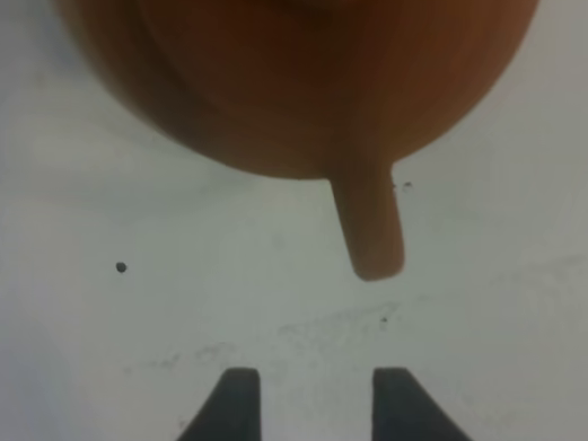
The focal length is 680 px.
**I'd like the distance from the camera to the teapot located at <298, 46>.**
approximately 106 mm

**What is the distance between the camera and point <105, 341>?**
approximately 212 mm

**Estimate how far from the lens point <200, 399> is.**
approximately 223 mm

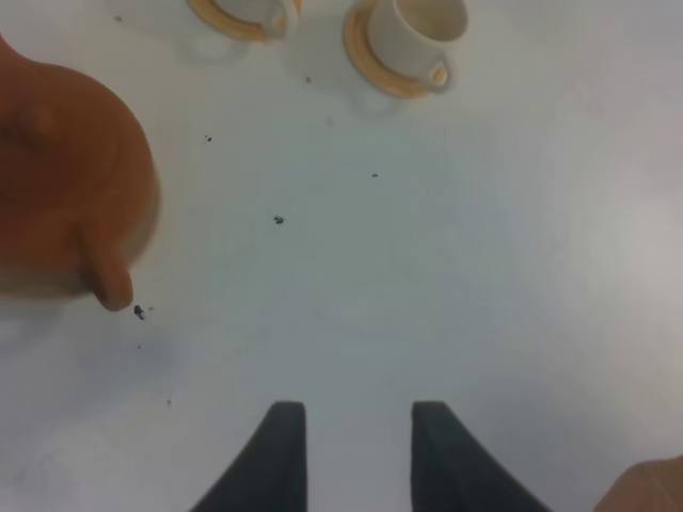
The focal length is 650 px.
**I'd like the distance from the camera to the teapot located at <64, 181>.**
approximately 247 mm

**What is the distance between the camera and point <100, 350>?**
approximately 296 mm

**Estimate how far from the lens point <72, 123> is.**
approximately 252 mm

